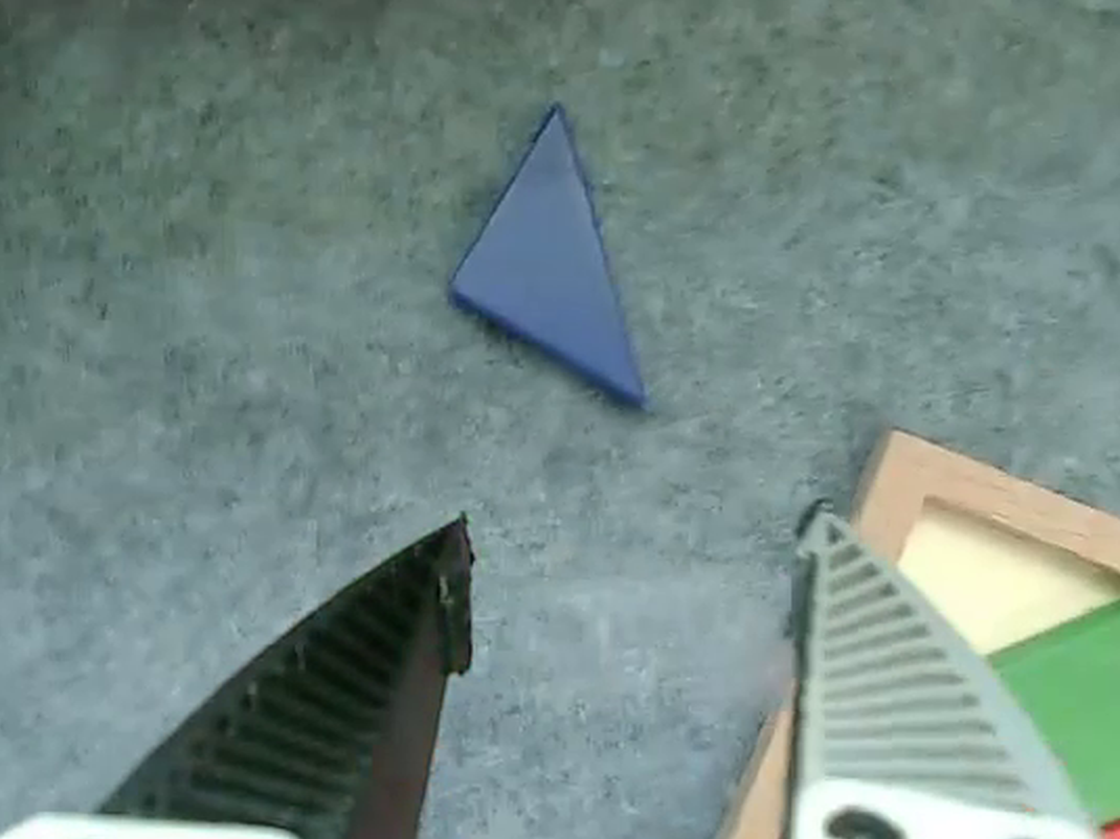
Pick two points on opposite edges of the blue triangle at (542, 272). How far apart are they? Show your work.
Physical size ≈ 3.3 cm
Opposite edges: (452, 297), (605, 255)
Size in pixels = √((605 − 452)² + (297 − 255)²) = 159 px
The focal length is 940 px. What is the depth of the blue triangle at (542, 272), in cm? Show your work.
Depth = focal length × physical size ÷ size in pixels = 940 × 3.3 ÷ 159 = 19.5 cm
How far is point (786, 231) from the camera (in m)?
0.198
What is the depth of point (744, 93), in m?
0.200
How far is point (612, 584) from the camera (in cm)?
19.7
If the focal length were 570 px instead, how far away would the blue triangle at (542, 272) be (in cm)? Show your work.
Depth = focal length × physical size ÷ size in pixels = 570 × 3.3 ÷ 159 = 11.8 cm
